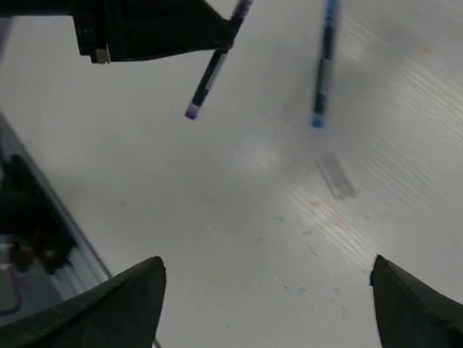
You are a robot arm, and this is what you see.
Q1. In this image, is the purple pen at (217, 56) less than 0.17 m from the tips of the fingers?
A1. No

